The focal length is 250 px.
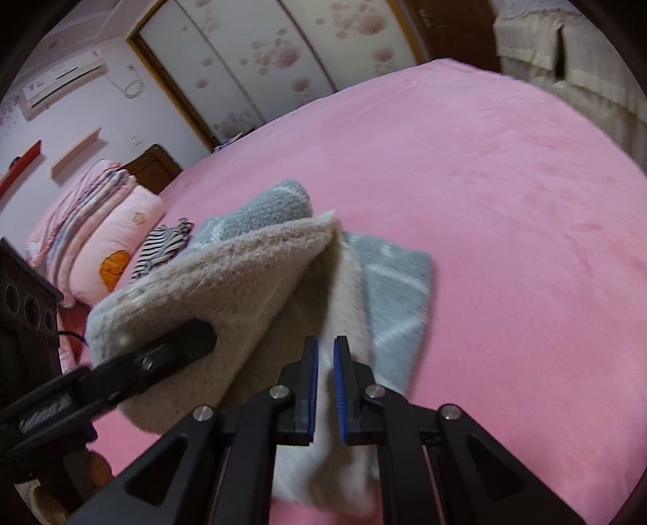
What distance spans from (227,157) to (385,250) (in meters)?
1.233

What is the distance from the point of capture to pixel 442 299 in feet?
0.531

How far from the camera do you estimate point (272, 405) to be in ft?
0.231

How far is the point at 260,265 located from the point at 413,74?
105.8cm

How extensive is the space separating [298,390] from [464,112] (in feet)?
1.557

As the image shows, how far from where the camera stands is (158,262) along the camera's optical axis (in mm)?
444

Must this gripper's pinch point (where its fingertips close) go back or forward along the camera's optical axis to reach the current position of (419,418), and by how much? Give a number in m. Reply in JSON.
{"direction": "back", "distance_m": 0.064}

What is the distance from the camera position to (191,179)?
1.282m

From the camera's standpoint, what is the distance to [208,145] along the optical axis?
6.700 ft

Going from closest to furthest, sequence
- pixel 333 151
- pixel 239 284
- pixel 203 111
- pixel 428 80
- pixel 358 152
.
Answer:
pixel 239 284 < pixel 358 152 < pixel 333 151 < pixel 428 80 < pixel 203 111

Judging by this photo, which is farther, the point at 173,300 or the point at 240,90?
the point at 240,90

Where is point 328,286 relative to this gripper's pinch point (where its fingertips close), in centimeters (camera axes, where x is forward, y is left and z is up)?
(5.8, -0.1, 3.1)

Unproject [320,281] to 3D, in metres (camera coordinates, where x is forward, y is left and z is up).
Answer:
(0.189, 0.004, -0.002)

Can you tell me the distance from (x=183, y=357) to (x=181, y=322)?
19 millimetres

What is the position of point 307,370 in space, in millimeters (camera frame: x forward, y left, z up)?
(91, 7, -35)

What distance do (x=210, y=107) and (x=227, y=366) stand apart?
2545 mm

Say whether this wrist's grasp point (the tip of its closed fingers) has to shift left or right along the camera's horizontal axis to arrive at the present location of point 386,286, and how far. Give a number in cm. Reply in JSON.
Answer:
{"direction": "right", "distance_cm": 4.2}

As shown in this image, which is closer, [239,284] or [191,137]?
[239,284]

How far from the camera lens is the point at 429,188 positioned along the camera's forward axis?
23.4 centimetres

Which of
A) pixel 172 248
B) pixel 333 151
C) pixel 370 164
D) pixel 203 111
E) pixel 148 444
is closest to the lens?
pixel 148 444

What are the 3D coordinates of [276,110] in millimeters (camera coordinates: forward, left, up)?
(1750, 421, 1455)

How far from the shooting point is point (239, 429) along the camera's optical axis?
5.8 cm

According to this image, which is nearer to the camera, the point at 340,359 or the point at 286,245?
the point at 340,359

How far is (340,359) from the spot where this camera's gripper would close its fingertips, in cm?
3.0

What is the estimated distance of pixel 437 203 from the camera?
216 millimetres

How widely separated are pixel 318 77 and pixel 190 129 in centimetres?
134.3

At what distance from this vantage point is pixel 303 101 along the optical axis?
165.6cm
